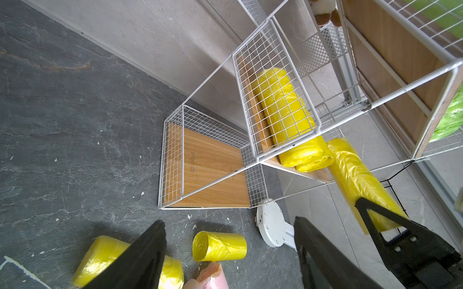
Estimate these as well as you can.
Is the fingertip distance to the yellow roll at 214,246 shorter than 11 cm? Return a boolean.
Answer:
false
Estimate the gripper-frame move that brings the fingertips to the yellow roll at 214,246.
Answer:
left by 3.2 cm; down by 23.6 cm; forward by 13.4 cm
